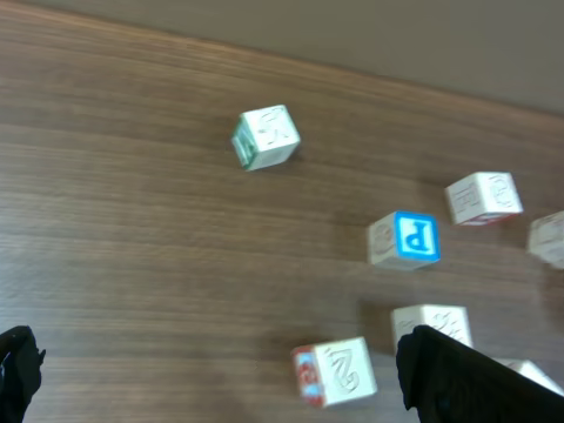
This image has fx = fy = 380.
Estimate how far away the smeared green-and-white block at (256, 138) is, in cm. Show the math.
Physical size: about 4.3 cm
Endpoints: (234, 144), (295, 129)
Size in the image = sqrt((295 - 234)^2 + (144 - 129)^2) = 63 px
Distance = focal length * physical size / size in the image = 380 * 4.3 / 63 = 25.9 cm
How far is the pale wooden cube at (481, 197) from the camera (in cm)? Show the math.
Physical size: about 3.7 cm
Endpoints: (474, 174), (490, 222)
Size in the image = sqrt((490 - 474)^2 + (222 - 174)^2) = 51 px
Distance = focal length * physical size / size in the image = 380 * 3.7 / 51 = 27.6 cm
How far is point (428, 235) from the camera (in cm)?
24.0
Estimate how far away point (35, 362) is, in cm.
9.6
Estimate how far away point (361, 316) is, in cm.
24.5
